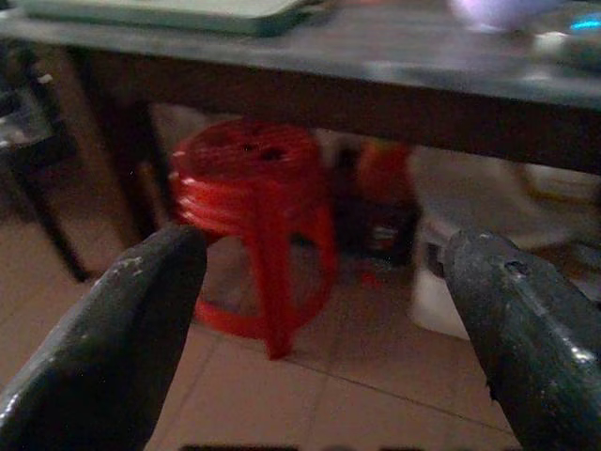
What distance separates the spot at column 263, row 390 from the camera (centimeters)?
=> It's about 85.5 centimeters away.
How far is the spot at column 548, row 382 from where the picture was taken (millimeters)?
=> About 62 millimeters.
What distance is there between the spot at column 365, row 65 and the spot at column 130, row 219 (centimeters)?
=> Straight line: 55.0 centimeters.
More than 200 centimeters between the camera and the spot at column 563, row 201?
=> no
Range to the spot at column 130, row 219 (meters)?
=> 0.731 meters or so.
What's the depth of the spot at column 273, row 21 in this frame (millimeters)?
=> It's roughly 445 millimeters from the lens.
